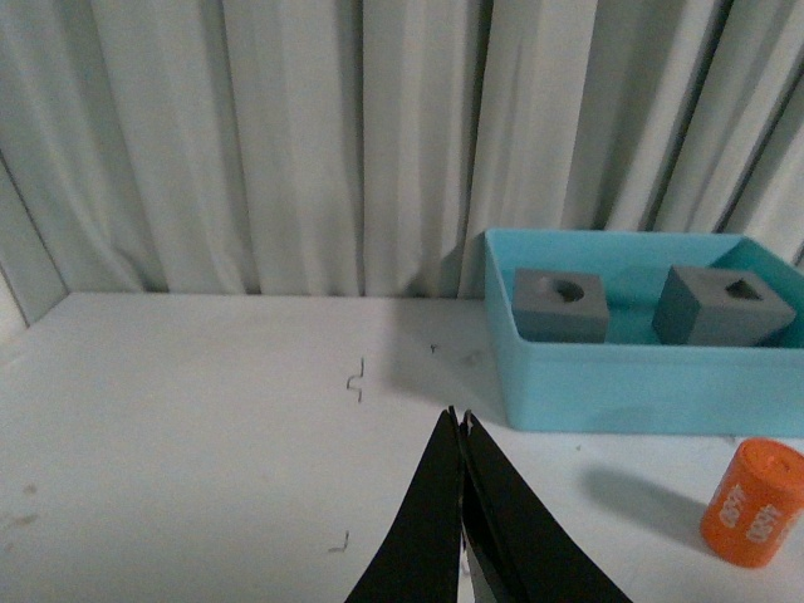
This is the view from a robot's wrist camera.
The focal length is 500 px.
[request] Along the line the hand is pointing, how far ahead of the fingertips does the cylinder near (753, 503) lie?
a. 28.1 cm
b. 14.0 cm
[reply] b.
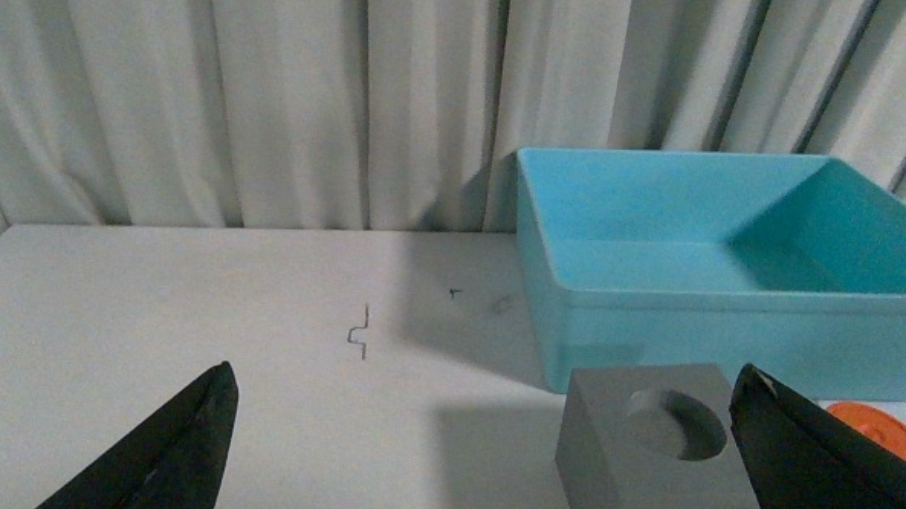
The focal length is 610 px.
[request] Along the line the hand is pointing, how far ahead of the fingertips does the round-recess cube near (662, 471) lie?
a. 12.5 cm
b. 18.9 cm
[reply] a.
